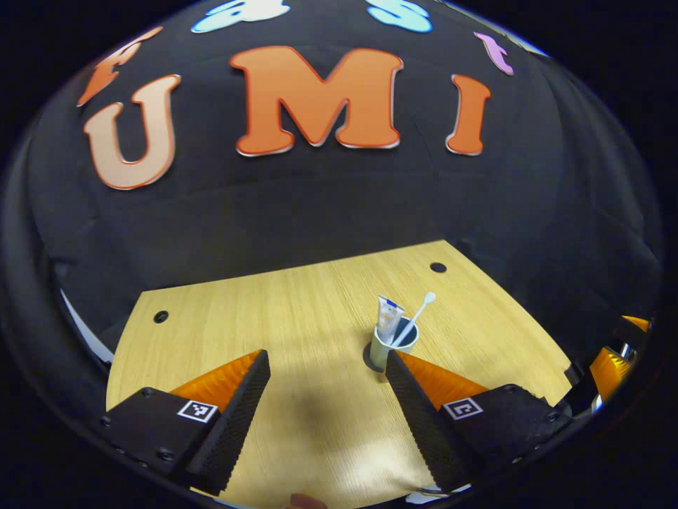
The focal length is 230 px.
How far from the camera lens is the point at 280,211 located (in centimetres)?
46.2

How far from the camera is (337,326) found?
447mm

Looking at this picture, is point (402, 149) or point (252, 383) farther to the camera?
point (402, 149)

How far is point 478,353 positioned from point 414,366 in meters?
0.367

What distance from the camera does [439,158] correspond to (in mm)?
502

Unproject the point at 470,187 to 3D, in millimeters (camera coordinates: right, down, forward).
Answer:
(409, -236, 590)

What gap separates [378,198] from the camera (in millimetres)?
523

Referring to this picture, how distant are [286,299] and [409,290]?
30.0 cm

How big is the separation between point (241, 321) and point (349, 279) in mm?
287

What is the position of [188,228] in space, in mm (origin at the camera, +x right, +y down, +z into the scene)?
(-325, -66, 408)

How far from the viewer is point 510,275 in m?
0.899

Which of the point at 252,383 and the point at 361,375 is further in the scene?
the point at 361,375

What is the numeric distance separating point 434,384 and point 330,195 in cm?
44.9

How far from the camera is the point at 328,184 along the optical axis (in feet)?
1.510

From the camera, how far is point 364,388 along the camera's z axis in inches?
12.63

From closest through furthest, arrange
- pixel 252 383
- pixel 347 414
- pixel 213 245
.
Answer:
1. pixel 252 383
2. pixel 347 414
3. pixel 213 245

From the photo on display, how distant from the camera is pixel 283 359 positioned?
1.220 feet

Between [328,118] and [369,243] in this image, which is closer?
[328,118]

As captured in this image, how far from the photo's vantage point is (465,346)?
378 millimetres

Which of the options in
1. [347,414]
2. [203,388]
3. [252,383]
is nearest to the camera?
[203,388]

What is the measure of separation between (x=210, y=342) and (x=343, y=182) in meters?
0.483

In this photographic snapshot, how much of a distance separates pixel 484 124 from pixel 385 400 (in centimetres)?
82.5

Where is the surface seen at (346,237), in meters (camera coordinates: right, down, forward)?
(0.019, -0.047, 0.561)
